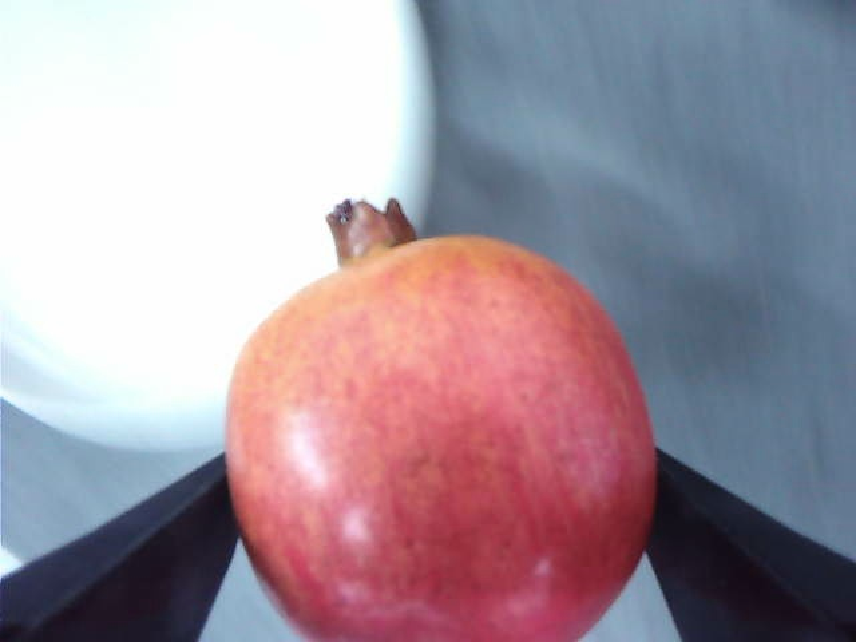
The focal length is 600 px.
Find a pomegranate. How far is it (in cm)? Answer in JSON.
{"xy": [442, 440], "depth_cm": 8.0}
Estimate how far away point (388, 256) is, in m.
0.099
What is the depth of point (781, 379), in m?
0.191
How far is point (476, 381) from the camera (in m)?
0.082
